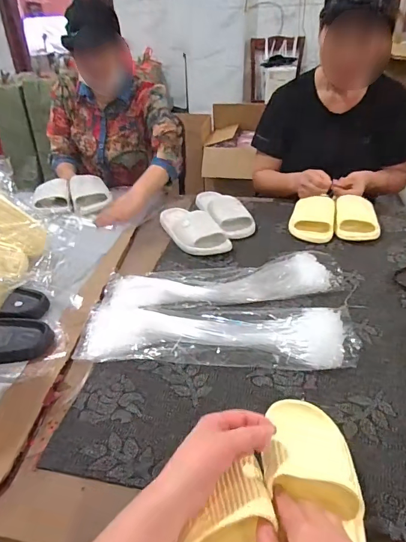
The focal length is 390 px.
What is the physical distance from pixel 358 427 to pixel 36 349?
0.498 metres

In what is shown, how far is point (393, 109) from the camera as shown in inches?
44.65

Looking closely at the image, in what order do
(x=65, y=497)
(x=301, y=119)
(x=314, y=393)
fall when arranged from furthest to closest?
(x=301, y=119) > (x=314, y=393) > (x=65, y=497)

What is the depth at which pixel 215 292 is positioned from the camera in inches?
30.43

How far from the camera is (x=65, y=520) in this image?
45.0cm

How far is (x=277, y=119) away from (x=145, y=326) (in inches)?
32.97

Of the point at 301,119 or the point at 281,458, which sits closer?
the point at 281,458

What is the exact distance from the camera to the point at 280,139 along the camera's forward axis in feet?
4.010

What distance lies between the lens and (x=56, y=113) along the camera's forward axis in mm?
1315

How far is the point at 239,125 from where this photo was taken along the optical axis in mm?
2620

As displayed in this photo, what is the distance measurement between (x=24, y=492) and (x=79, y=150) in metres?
1.152

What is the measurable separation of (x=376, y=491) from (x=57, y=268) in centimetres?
66.5

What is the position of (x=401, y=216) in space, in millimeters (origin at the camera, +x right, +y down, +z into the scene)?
(543, -150, 1076)

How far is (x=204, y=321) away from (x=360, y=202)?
1.907 feet

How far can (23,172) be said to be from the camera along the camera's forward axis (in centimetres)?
265.1

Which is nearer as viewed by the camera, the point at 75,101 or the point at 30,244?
the point at 30,244

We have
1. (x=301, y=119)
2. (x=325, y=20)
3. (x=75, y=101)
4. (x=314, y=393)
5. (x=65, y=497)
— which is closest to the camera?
(x=65, y=497)

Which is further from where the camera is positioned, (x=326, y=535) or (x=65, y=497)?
(x=65, y=497)

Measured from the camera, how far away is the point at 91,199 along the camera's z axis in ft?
3.903

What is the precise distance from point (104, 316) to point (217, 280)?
239mm

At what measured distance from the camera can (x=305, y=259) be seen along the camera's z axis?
2.661 feet

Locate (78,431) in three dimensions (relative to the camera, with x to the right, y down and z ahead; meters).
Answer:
(-0.168, 0.216, 0.529)

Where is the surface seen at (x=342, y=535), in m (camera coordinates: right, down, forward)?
(0.127, 0.241, 0.359)
